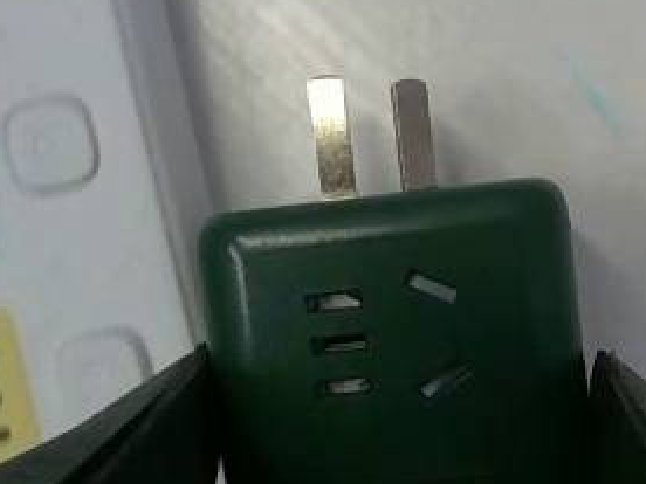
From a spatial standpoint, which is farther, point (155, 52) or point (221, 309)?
point (155, 52)

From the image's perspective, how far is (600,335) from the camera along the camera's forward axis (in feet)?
0.603

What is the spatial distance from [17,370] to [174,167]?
0.046 meters

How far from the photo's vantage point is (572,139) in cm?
18.3

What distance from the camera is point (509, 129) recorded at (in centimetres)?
18.5

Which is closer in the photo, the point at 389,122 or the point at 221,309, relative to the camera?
the point at 221,309

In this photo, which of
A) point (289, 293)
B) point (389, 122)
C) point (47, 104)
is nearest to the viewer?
point (289, 293)

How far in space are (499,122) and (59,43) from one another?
0.275 ft

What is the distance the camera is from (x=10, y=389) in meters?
0.172

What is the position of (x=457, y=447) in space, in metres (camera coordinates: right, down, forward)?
(0.020, 0.030, 0.132)

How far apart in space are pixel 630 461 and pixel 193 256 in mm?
91

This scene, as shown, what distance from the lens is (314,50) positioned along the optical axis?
0.190m

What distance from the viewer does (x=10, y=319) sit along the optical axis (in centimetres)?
17.1

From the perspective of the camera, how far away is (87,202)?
0.168 metres

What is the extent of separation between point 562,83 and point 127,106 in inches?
3.32

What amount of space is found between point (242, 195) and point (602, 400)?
0.303 ft

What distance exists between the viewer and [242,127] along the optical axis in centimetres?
19.3

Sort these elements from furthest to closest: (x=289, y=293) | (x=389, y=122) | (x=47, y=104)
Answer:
(x=389, y=122) > (x=47, y=104) > (x=289, y=293)

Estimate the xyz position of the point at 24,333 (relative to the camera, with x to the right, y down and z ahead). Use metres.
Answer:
(-0.053, 0.016, 0.171)

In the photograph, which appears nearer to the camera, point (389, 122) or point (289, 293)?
point (289, 293)

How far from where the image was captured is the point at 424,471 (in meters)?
0.133

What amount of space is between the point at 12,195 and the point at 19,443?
0.045 metres

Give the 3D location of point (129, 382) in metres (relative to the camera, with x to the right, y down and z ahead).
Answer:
(-0.034, 0.025, 0.168)
